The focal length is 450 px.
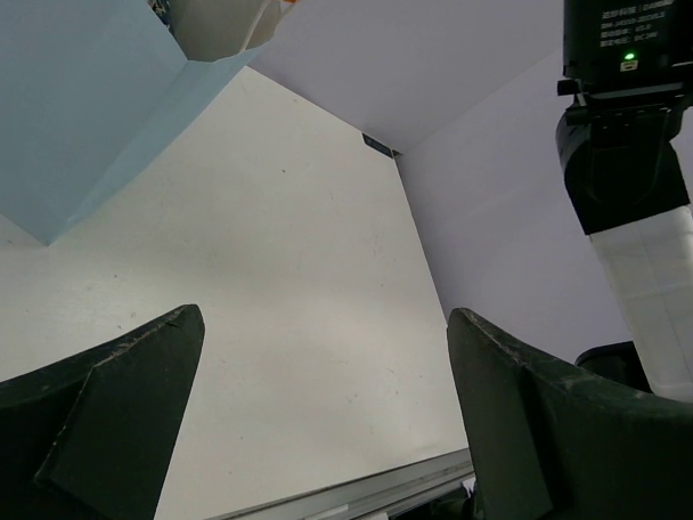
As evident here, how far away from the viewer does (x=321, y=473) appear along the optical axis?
0.54 m

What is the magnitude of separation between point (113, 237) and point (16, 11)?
0.785ft

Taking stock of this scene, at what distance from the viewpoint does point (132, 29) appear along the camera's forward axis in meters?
0.27

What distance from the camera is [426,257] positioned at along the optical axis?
105.4 centimetres

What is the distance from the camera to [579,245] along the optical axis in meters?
0.84

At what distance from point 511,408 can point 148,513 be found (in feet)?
0.30

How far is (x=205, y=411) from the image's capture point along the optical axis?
468mm

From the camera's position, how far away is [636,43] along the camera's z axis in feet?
0.76

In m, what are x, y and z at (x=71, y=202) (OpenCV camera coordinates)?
(-0.235, -0.049, 0.375)

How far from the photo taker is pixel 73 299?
41.9 cm

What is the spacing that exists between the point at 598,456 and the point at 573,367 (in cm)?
3.4

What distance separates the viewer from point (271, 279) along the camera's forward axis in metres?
0.62

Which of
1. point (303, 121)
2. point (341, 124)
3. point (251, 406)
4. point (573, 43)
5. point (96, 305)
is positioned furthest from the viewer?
point (341, 124)

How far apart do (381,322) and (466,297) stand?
0.29 meters

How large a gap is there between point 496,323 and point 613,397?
0.89m

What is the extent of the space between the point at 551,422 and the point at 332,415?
550mm

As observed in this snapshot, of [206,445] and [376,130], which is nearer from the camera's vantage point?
[206,445]

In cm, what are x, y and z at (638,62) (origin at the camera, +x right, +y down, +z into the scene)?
(15.2, -10.3, 23.4)

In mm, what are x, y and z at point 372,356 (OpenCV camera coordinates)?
(40, 153, 708)

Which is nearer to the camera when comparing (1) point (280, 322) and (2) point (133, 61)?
(2) point (133, 61)

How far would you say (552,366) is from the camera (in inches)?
3.62

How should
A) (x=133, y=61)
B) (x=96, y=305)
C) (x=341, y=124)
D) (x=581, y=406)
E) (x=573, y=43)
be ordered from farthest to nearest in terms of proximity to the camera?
(x=341, y=124) → (x=96, y=305) → (x=133, y=61) → (x=573, y=43) → (x=581, y=406)

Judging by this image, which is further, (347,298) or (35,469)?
(347,298)
